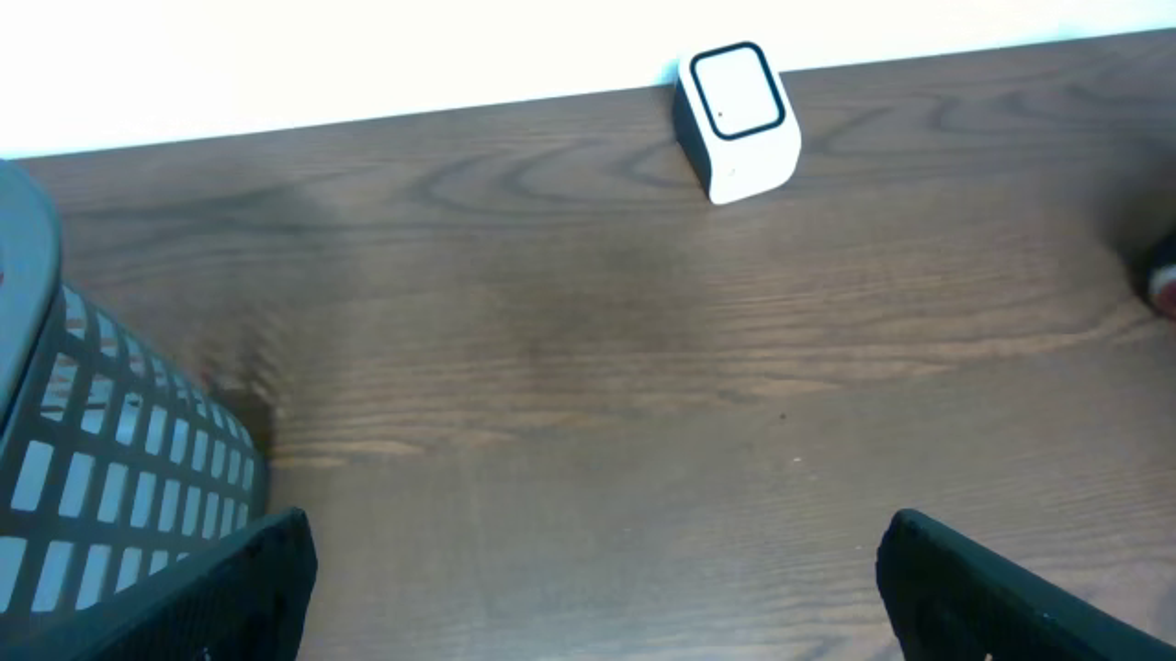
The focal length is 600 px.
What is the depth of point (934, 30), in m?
0.624
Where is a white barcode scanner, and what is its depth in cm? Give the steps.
Location: (737, 127)
Endpoints: (711, 50), (758, 192)
Size in pixels = √((758 − 711)² + (192 − 50)²) = 150 px
Physical size ≈ 13.2 cm
Distance from the camera = focal length × physical size / size in pixels = 600 × 13.2 / 150 = 52.8 cm
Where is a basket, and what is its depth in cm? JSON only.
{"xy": [133, 469], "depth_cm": 28.8}
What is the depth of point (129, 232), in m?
0.557
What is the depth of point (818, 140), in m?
0.603
